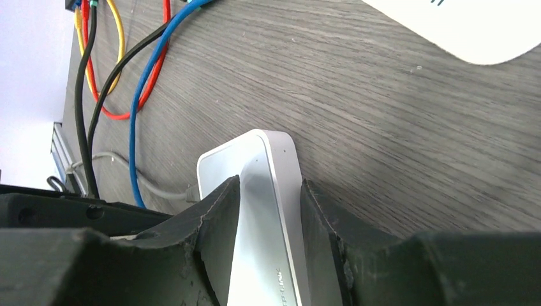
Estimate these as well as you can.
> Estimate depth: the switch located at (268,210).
0.143m.
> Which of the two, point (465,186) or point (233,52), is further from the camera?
Point (233,52).
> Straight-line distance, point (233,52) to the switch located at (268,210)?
0.120m.
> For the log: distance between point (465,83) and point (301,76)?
0.080m.
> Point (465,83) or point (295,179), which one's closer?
Point (465,83).
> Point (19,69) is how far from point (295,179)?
0.692m.
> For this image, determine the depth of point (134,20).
0.322m.
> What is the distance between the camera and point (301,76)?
0.158m.
